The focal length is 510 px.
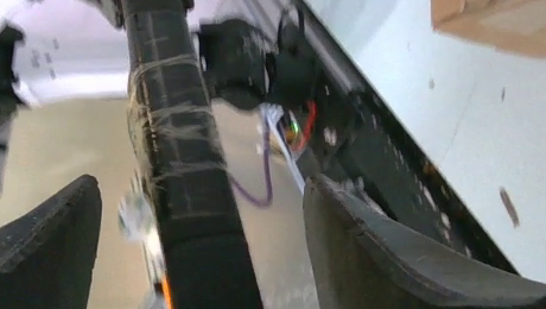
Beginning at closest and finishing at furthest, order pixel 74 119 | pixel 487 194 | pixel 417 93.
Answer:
pixel 487 194, pixel 417 93, pixel 74 119

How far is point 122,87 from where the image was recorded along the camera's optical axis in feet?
1.699

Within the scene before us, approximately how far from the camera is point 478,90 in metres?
0.430

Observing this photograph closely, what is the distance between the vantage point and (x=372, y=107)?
20.92 inches

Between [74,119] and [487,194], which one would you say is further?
[74,119]

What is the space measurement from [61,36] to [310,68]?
43.7 centimetres

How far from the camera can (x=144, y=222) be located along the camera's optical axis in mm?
975

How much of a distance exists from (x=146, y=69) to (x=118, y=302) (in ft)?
3.338

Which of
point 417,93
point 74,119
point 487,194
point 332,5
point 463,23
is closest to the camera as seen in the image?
point 463,23

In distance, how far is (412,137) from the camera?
1.587 ft

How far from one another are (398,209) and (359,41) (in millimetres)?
185

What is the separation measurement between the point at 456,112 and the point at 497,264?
12.3cm

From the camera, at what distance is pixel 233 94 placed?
52.1 centimetres

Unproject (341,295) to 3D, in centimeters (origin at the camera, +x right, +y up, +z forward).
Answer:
(1.3, -2.8, 10.7)

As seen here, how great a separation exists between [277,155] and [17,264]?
0.579 metres

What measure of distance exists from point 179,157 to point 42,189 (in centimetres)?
91.8

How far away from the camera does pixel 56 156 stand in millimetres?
911

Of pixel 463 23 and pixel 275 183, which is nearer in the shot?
pixel 463 23

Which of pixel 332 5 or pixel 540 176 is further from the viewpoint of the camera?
pixel 332 5

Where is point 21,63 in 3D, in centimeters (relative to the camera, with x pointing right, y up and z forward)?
(-25.9, 9.3, 49.3)

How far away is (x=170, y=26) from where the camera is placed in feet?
0.396

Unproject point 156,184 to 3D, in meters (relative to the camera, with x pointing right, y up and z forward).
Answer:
(-0.024, -0.006, 0.101)

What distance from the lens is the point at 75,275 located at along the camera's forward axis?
111 millimetres
